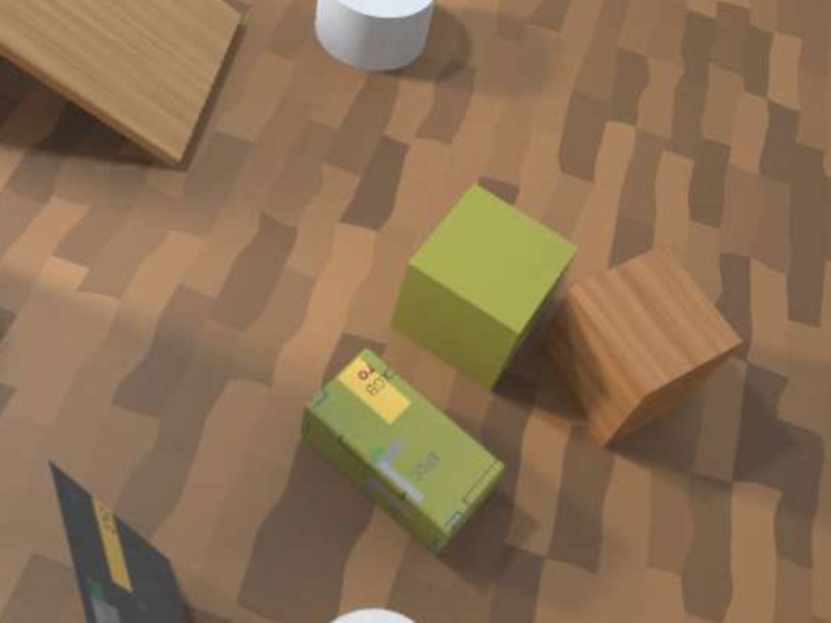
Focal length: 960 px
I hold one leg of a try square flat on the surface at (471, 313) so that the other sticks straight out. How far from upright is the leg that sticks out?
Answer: 89 degrees.
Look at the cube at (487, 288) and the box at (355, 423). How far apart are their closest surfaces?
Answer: 0.020 m.
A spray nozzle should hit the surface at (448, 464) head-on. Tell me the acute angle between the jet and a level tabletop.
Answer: 90 degrees.
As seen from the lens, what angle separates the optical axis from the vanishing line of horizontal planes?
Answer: 58 degrees.
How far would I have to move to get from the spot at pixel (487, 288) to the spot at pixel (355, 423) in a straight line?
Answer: 0.052 m.
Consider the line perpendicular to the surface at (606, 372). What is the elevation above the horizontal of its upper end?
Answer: 0 degrees.
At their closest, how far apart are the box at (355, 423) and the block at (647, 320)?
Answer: 0.038 m.
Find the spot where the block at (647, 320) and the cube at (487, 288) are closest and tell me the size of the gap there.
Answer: 0.004 m.
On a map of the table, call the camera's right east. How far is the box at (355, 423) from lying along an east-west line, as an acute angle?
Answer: 41 degrees.
